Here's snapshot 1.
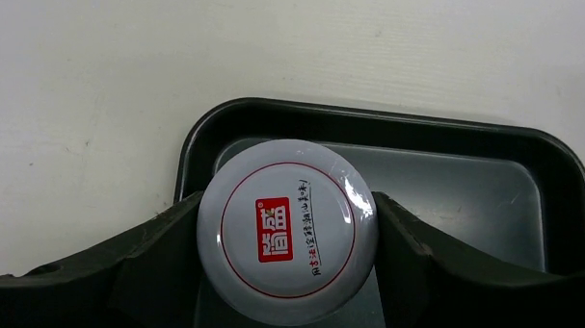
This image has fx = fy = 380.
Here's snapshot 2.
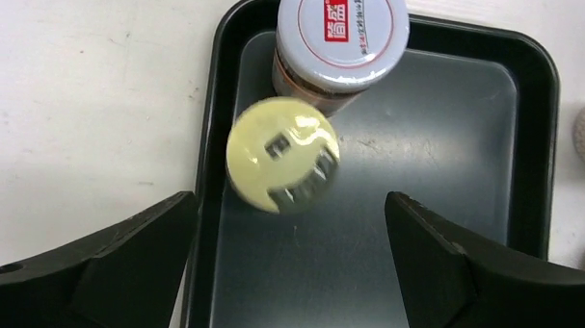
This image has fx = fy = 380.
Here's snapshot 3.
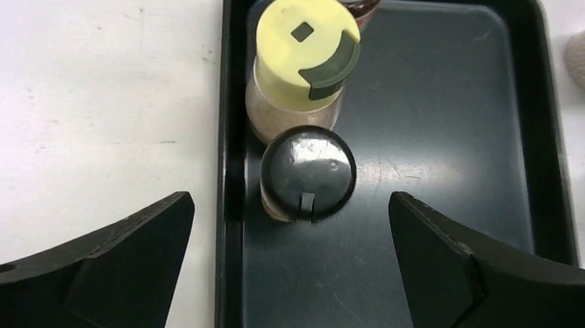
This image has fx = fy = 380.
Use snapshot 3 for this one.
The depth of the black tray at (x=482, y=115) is 288 mm.
